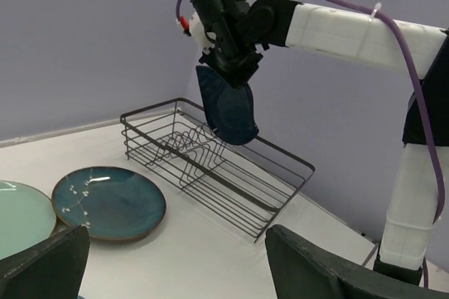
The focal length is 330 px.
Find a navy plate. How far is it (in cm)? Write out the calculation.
Pixel: (110, 200)
Opposite edges: (54, 191), (163, 215)
Size in pixels = sqrt((163 - 54)**2 + (215 - 191)**2) = 112 px
Real size ~ 20.8 cm
Distance = focal length * real size / size in pixels = 330 * 20.8 / 112 = 61.3 cm
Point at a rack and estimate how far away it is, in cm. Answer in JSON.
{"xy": [247, 182], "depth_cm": 82.7}
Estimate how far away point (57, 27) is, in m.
0.670
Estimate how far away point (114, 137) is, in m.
0.843
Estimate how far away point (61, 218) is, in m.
0.554
